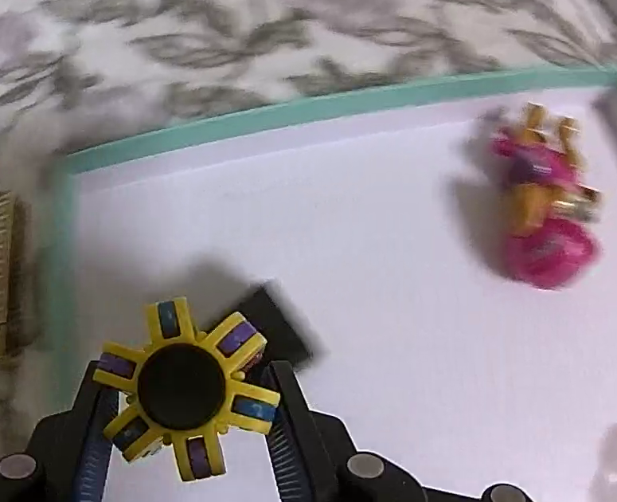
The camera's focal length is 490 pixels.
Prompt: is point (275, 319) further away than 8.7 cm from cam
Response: yes

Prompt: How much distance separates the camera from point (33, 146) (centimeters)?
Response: 21.9 cm or so.

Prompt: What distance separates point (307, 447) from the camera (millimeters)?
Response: It's 86 mm away.

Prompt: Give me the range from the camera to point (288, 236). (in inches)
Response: The depth is 8.1 in.

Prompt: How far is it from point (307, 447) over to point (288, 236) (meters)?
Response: Roughly 0.127 m in a straight line.

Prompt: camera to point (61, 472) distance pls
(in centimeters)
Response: Its depth is about 6.9 cm.

